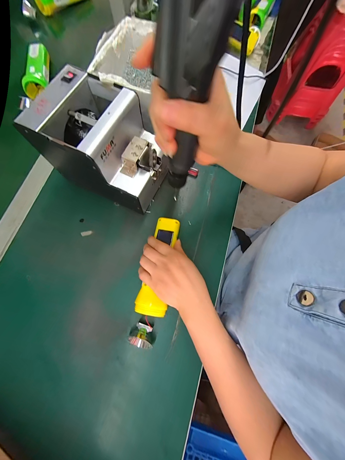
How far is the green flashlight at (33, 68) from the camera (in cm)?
43.5
